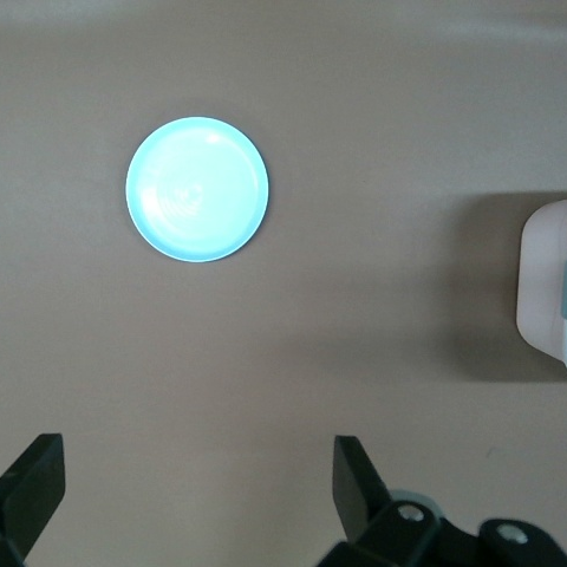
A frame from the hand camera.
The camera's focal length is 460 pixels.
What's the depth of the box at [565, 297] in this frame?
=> Looks like 18.6 in.
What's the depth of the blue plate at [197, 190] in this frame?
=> Looks like 23.8 in.
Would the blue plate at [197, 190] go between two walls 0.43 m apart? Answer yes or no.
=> yes
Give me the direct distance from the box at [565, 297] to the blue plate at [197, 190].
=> Estimated: 17.1 in.
